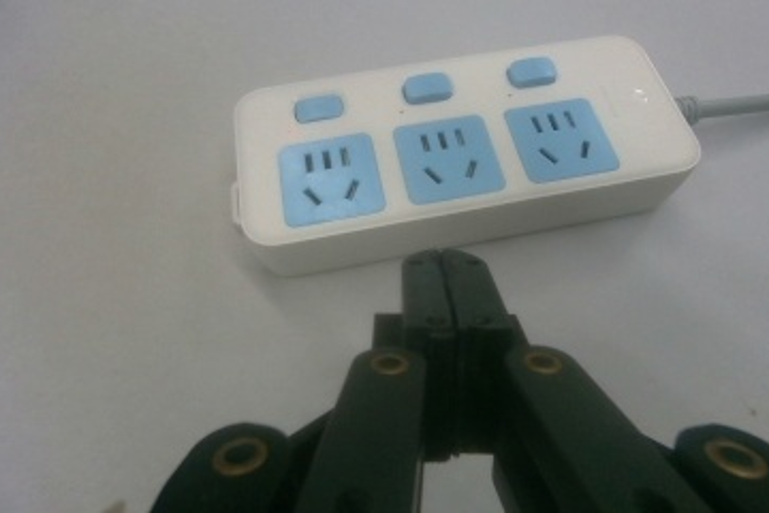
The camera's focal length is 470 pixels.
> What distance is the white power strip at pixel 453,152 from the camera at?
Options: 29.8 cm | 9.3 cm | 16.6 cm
16.6 cm
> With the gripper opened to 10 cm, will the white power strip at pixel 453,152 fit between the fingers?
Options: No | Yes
Yes
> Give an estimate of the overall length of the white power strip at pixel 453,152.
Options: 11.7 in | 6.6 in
6.6 in
